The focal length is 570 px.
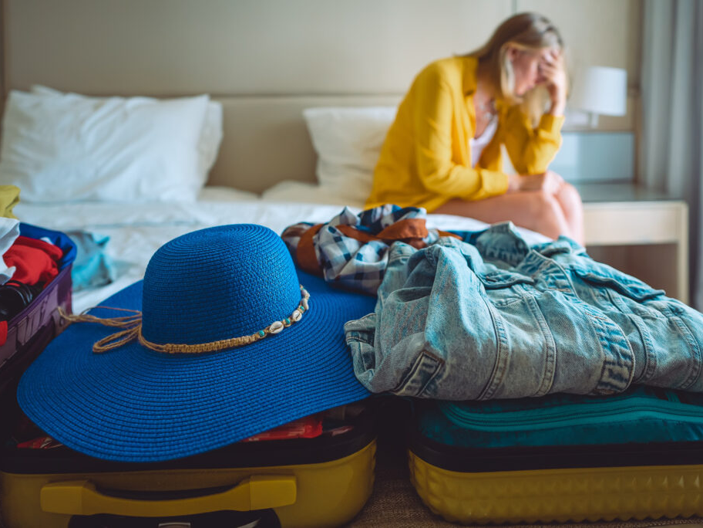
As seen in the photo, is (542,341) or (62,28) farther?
(62,28)

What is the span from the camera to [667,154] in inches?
92.6

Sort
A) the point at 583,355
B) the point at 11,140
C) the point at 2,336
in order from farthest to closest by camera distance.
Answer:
1. the point at 11,140
2. the point at 2,336
3. the point at 583,355

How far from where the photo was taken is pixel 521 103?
80.7 inches

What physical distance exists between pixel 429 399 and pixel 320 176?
167 centimetres

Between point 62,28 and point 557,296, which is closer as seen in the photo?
point 557,296

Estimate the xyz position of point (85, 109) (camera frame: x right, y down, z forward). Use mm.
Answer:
(-952, -553, 2076)

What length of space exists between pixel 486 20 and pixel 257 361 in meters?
2.15

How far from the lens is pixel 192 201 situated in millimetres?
2041

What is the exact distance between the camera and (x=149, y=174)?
2017 millimetres

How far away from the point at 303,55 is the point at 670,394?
2.11m

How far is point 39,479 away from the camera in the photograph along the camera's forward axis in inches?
24.9

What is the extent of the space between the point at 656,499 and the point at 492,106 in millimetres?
1639

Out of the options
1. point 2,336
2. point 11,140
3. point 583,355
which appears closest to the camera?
point 583,355

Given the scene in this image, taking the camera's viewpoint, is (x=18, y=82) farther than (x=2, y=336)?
Yes

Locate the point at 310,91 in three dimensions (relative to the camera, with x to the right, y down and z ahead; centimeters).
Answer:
(-17, -73, 244)

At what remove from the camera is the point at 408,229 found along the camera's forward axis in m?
1.05

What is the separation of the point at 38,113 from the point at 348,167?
3.64ft

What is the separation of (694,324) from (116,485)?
678mm

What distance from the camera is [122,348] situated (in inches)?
31.9

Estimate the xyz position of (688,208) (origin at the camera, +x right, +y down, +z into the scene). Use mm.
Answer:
(1321, -216, 2213)

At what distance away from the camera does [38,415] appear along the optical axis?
2.18 ft

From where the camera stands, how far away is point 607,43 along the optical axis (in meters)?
2.42
